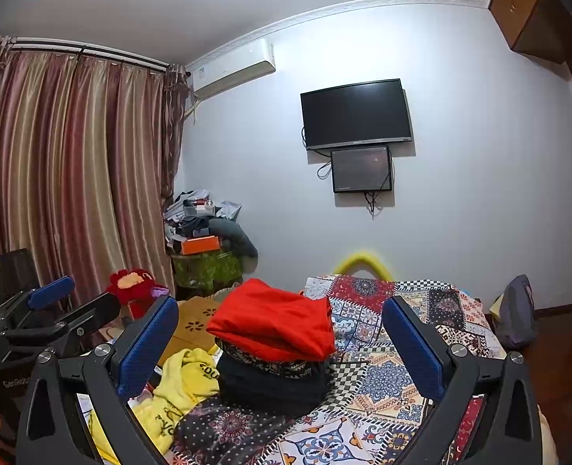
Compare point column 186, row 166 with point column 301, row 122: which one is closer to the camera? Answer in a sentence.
Point column 301, row 122 is nearer the lens.

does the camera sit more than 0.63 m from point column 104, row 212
Yes

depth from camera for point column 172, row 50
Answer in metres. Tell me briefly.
Roughly 1.61 m.

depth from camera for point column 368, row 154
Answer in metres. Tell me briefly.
Looks like 1.42 m.

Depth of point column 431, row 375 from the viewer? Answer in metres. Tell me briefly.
Maybe 0.07 m.

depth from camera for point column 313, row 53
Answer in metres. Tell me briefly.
Somewhere near 1.49 m.

